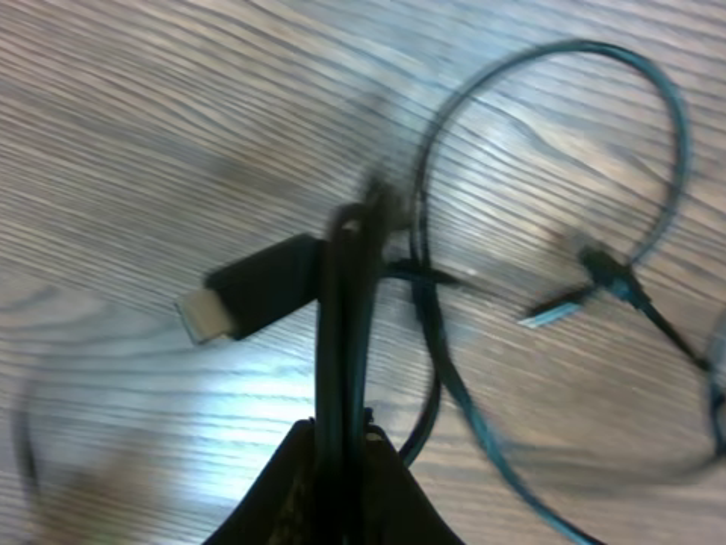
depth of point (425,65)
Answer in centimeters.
Point (425,65) sits about 22.9 cm away.
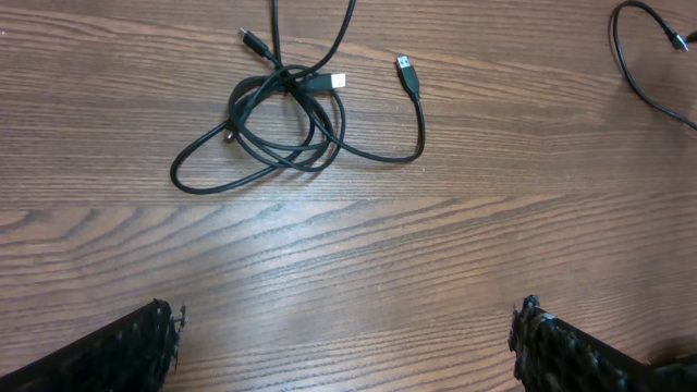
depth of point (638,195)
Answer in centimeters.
Point (638,195) sits about 45.6 cm away.
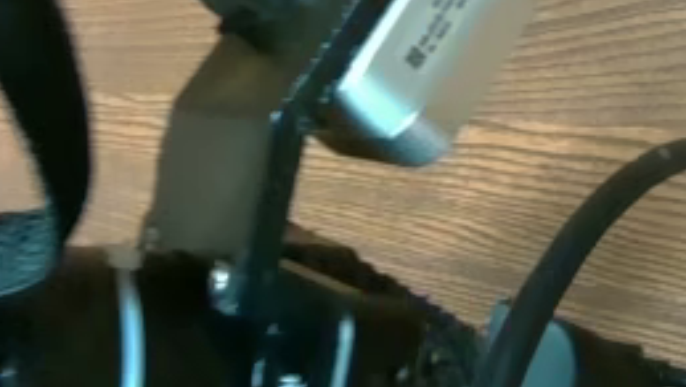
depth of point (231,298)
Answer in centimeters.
Point (231,298) sits about 14.4 cm away.
